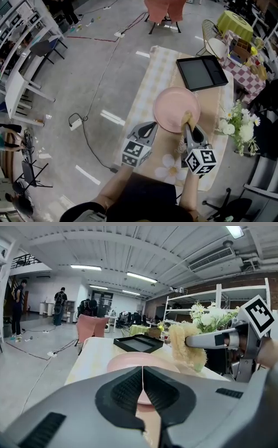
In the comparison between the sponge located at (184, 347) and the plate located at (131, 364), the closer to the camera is the sponge.
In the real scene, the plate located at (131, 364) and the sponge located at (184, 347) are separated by 0.23 m, point to point.
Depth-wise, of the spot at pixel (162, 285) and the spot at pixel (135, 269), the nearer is the spot at pixel (135, 269).
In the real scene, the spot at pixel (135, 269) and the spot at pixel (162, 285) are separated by 1.68 m, point to point.
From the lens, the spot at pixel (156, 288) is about 4.31 m away.
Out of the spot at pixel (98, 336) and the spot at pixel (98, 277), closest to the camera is the spot at pixel (98, 336).
